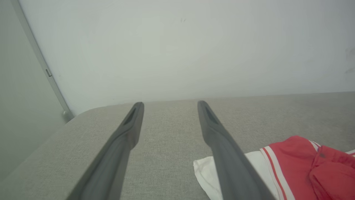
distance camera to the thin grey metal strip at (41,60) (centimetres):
59.0
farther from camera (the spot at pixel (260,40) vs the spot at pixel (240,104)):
spot at pixel (260,40)
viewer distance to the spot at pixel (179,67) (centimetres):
60.0
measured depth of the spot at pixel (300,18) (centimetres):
50.0
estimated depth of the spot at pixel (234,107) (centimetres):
39.3
